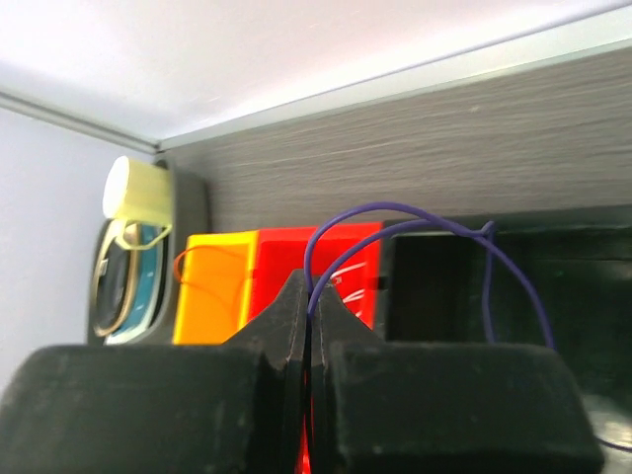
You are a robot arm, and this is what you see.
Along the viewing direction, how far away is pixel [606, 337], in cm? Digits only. 18.8
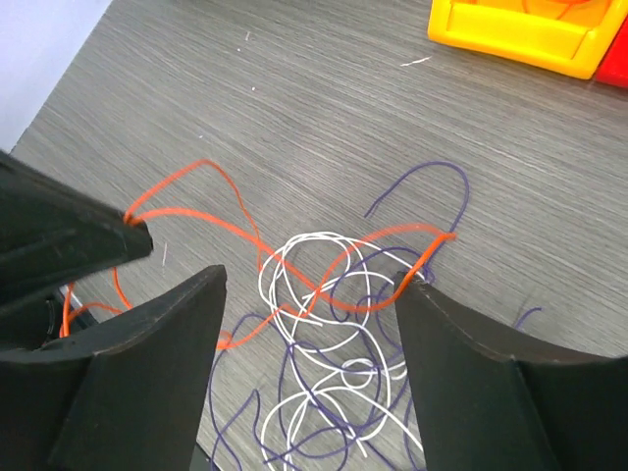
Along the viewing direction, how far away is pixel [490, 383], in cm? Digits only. 6.7
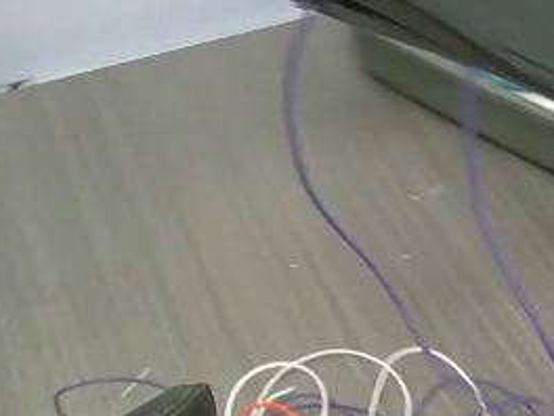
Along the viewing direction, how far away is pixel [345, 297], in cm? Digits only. 52.2
